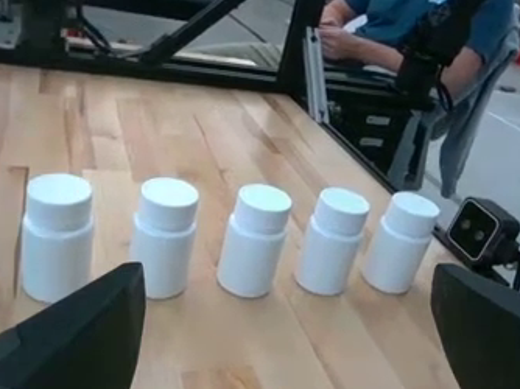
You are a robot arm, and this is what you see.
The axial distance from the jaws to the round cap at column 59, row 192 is 6.7 in.
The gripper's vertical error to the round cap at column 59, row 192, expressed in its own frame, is 1.5 in down.
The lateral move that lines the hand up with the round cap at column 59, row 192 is 4.5 in to the left.
